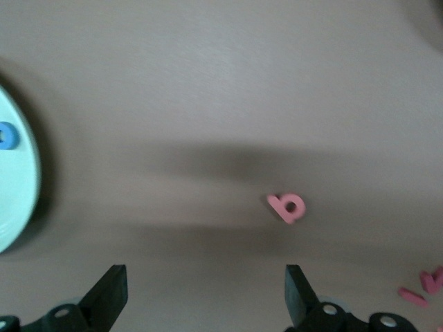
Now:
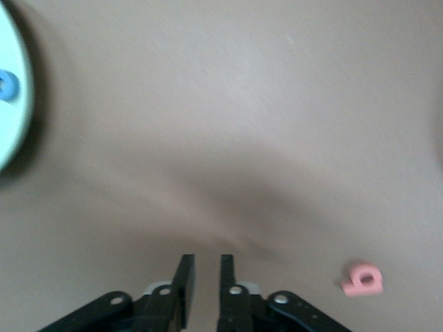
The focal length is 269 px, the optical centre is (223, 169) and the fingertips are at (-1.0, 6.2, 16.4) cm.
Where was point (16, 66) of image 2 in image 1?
[6, 114]
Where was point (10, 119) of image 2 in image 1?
[21, 164]
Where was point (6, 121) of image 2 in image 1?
[18, 168]
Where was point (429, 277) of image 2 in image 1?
out of view
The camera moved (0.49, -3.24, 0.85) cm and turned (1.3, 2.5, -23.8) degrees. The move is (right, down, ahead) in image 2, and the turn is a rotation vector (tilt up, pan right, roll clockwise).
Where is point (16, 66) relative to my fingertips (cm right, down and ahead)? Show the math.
In image 1: (6, 114)
Lens distortion: small
Corrected for the turn = (6, 114) rotated by (-1.3, -2.5, 23.8) degrees = (29, 31)
Parallax in y = 31 - 66 = -35 px
Pixels from centre = 31 - 169 = -138 px
Depth = (focal length * move down - pixels from centre * move ahead) / parallax = (269 * (-3.24) - (-138) * 0.85) / (-35) = (-871.56 - (-117.3)) / (-35) = -754.26 / (-35) = 21.6 cm
Right of the camera: about -16.8 cm
Down from the camera: about -8.4 cm
From the fingertips = (right, down, depth) - fingertips = (-16.8, -8.4, 21.6) - (-1.0, 6.2, 16.4) = (-15.8, -14.6, 5.2) cm
Is that point where the fingertips would close? no
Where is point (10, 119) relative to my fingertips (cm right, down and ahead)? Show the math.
In image 1: (21, 164)
Lens distortion: small
Corrected for the turn = (21, 164) rotated by (-1.3, -2.5, 23.8) degrees = (22, 84)
Parallax in y = 84 - 119 = -35 px
Pixels from centre = 84 - 169 = -85 px
Depth = (focal length * move down - pixels from centre * move ahead) / parallax = (269 * (-3.24) - (-85) * 0.85) / (-35) = (-871.56 - (-72.25)) / (-35) = -799.31 / (-35) = 22.8 cm
Right of the camera: about -18.3 cm
Down from the camera: about -4.3 cm
From the fingertips = (right, down, depth) - fingertips = (-18.3, -4.3, 22.8) - (-1.0, 6.2, 16.4) = (-17.3, -10.5, 6.4) cm
Is that point where the fingertips would close? no
